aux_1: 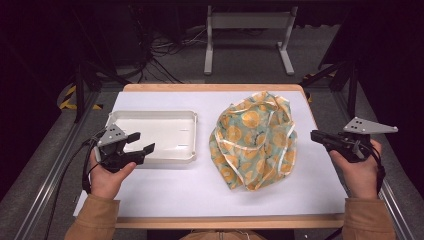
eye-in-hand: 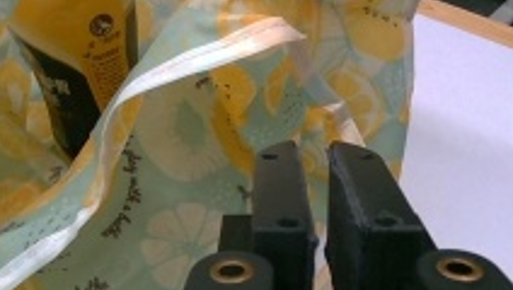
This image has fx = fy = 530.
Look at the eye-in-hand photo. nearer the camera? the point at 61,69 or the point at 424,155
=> the point at 61,69
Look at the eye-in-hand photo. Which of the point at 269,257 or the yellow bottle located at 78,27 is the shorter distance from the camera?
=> the point at 269,257
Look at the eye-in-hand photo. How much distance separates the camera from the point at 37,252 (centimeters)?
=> 16.2 centimeters
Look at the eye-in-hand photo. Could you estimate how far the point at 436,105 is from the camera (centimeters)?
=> 36.8 centimeters
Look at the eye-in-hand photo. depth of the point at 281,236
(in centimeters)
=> 7.7 centimeters
